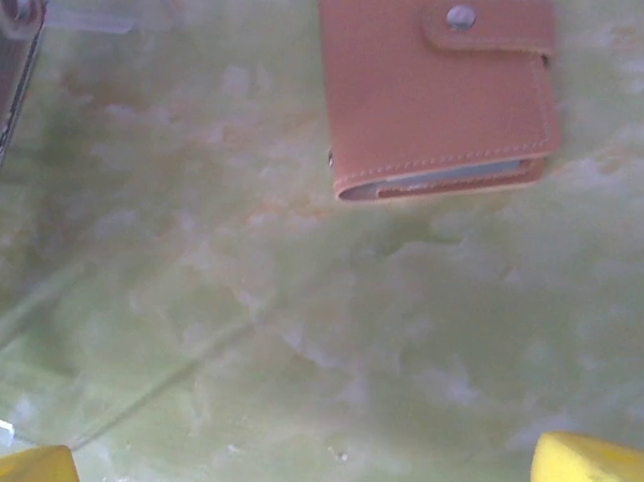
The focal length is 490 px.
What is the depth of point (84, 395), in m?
0.203
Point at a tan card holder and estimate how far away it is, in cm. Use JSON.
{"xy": [433, 87], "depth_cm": 17.1}
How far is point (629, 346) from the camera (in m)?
0.158
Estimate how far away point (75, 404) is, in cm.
20.4
